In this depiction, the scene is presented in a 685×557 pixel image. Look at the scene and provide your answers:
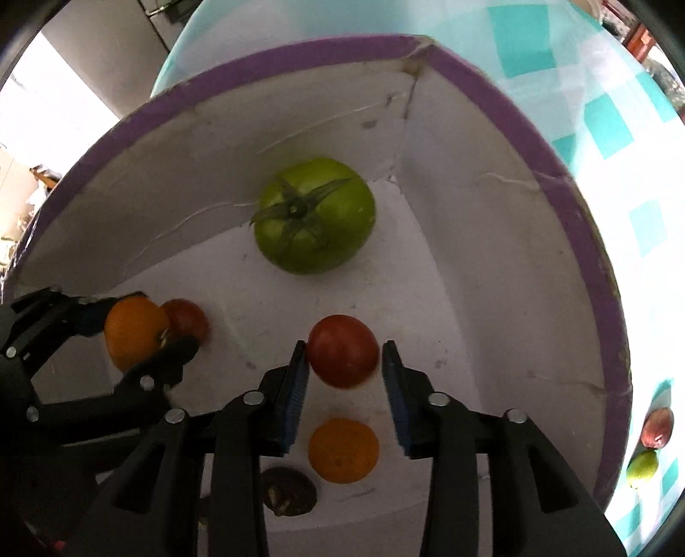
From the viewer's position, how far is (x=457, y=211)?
0.132 meters

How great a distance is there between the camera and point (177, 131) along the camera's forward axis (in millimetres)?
89

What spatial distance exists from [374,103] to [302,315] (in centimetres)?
13.0

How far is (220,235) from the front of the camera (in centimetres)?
17.7

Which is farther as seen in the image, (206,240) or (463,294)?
(206,240)

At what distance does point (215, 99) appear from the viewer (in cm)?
8.3

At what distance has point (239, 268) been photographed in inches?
6.79

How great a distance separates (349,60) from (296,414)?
14.1 cm

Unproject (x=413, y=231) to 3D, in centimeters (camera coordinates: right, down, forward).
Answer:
(4.7, -3.6, 17.3)

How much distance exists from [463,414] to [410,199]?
14.5cm

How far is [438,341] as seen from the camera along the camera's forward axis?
0.160m

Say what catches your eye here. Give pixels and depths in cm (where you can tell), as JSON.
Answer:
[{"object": "small green fruit", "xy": [642, 465]}, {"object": "teal checked cloth", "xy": [608, 111]}, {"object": "green tomato", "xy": [315, 214], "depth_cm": 12.1}, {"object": "orange fruit", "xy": [135, 332], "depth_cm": 10.1}, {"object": "red tomato", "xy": [343, 351], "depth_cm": 10.4}, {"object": "reddish fruit", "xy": [657, 426]}]

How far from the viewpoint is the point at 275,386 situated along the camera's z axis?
0.087 meters

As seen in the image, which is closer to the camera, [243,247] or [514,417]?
[514,417]

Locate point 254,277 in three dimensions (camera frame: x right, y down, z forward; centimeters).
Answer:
(-6.0, -0.5, 17.1)

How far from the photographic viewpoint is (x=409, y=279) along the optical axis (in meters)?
0.167

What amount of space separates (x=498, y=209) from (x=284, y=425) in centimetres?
12.1

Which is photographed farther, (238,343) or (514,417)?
(238,343)
